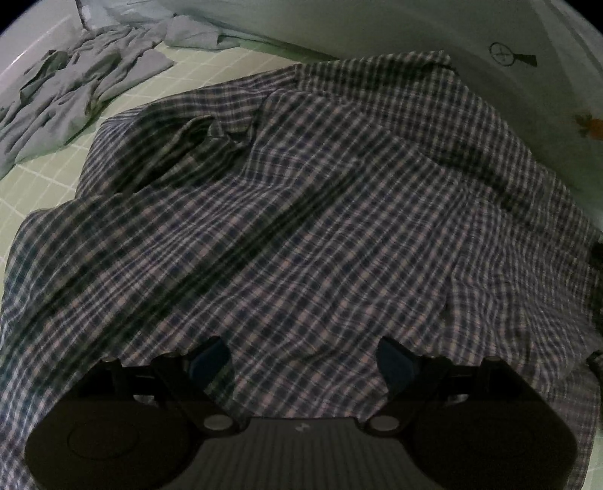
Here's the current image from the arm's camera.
| the surface at column 264, row 299 vs the surface at column 146, row 100 closest | surface at column 264, row 299 |
| the surface at column 498, row 314 vs the surface at column 392, row 63 closest | surface at column 498, row 314 |
| the surface at column 504, row 224 vs the surface at column 279, row 127 closest | surface at column 279, row 127 |
| Euclidean the surface at column 279, row 127–the surface at column 504, row 224 (m) | 0.219 |
| measured depth of the surface at column 439, row 199 (m) | 0.206 |
| real distance the surface at column 439, row 199 to the surface at column 392, row 63 (m) | 0.145 |
| 3D distance between the surface at column 146, row 100 and the surface at column 264, row 299 (m) | 0.269 |
